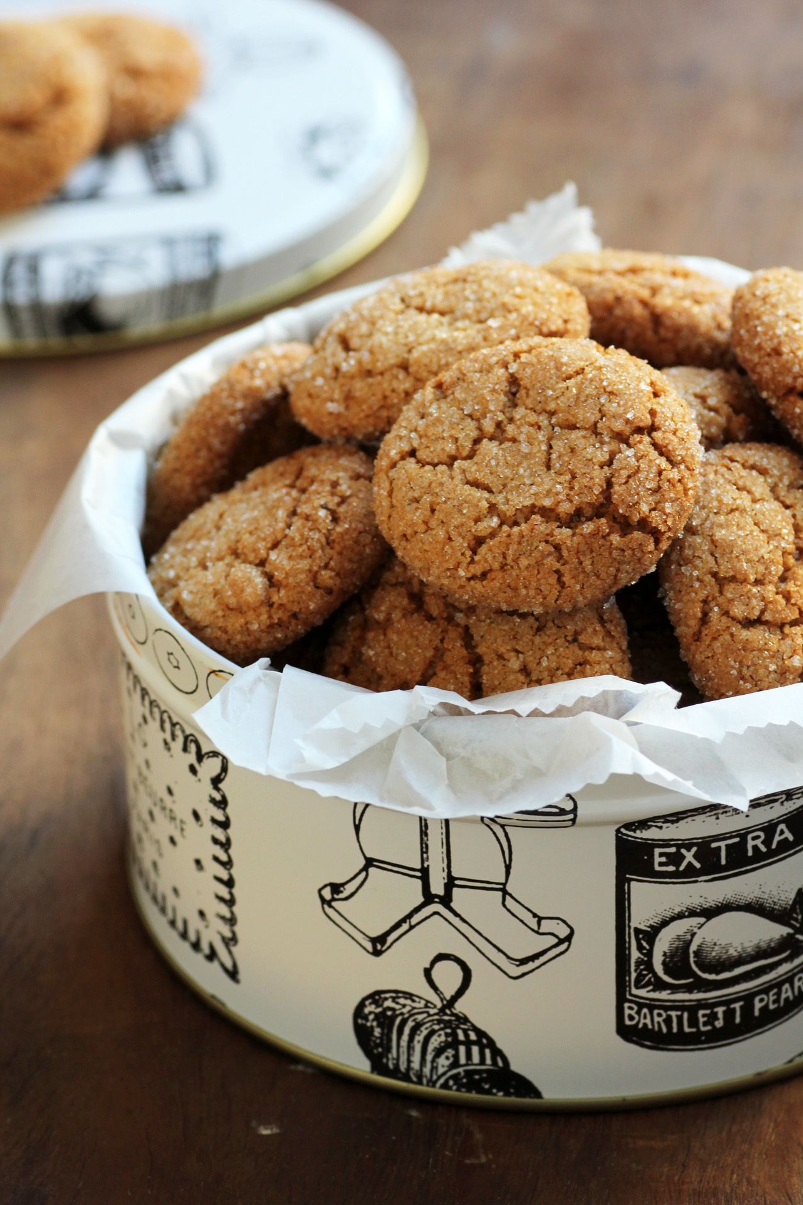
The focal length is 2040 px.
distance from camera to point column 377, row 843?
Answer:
37.3 centimetres
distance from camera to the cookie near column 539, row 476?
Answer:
36.3 centimetres
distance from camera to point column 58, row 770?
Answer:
48.7 centimetres
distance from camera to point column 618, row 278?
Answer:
42.2 centimetres
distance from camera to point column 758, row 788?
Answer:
35.6 centimetres
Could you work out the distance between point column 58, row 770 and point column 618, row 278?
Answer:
17.9 centimetres
